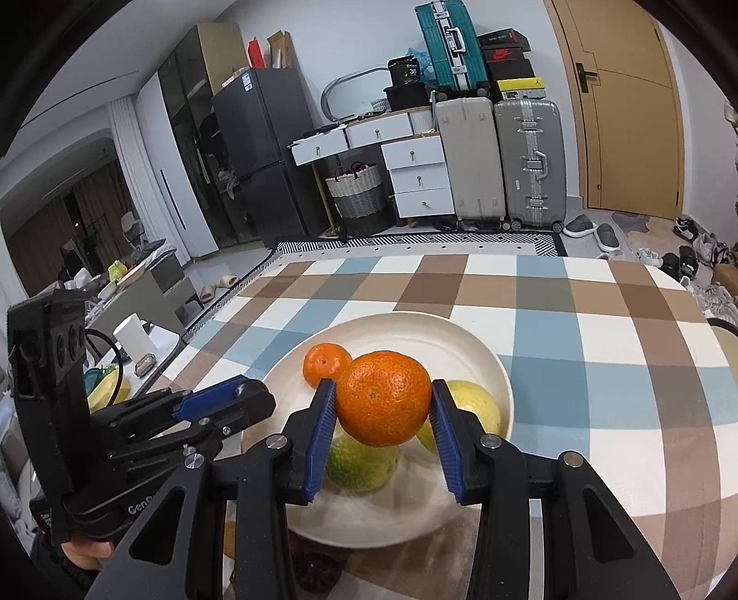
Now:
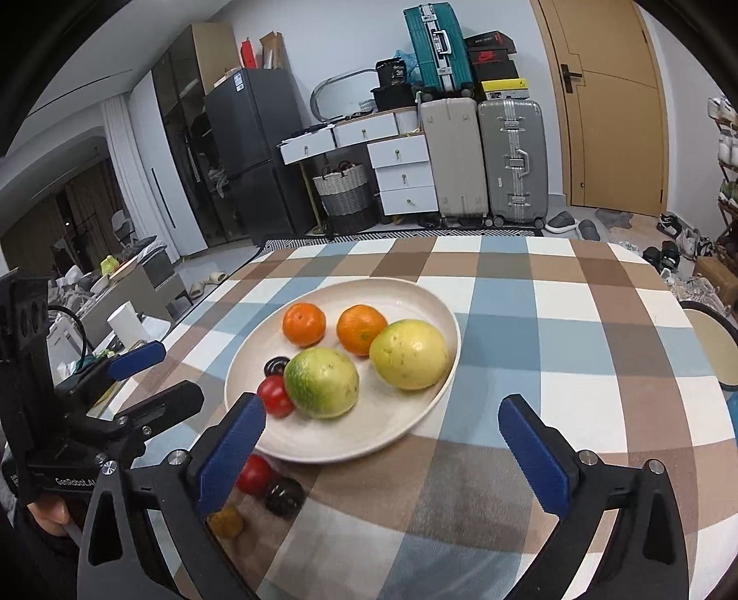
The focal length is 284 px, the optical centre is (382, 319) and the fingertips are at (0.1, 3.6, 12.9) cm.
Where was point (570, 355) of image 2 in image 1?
[618, 406]
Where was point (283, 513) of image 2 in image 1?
[316, 590]
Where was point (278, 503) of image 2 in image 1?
[311, 580]
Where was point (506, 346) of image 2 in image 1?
[554, 397]
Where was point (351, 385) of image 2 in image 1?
[392, 460]
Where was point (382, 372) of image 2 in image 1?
[424, 440]
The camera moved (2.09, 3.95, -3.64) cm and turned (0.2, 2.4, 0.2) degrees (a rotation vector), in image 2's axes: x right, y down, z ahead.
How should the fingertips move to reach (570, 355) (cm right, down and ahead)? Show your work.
Match in image 1: (618, 406)
Lens distortion: too large to triangulate
Depth ≈ 20.5 cm
Right of the camera ≈ 16.3 cm
Down from the camera ≈ 3.2 cm
From the fingertips = (right, down, depth) − fingertips = (16.3, 3.2, 20.5) − (0.1, 3.6, 12.9) = (16.2, -0.4, 7.6) cm
Between the fingers? no
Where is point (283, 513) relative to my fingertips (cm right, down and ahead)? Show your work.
Match in image 1: (316, 590)
Lens distortion: too large to triangulate
Depth ≈ 14.2 cm
Right of the camera ≈ -6.3 cm
Down from the camera ≈ 12.5 cm
From the fingertips = (right, down, depth) − fingertips = (-6.3, 12.5, 14.2) − (0.1, 3.6, 12.9) = (-6.4, 8.9, 1.3) cm
Between the fingers? no
